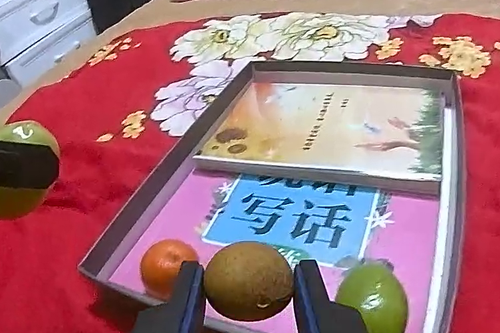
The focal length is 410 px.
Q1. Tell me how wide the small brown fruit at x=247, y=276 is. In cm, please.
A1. 2.5 cm

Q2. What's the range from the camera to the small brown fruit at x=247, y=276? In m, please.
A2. 0.108 m

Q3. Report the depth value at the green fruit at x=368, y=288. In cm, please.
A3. 18.8 cm

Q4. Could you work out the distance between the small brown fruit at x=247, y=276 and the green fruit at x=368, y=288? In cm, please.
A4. 10.3 cm

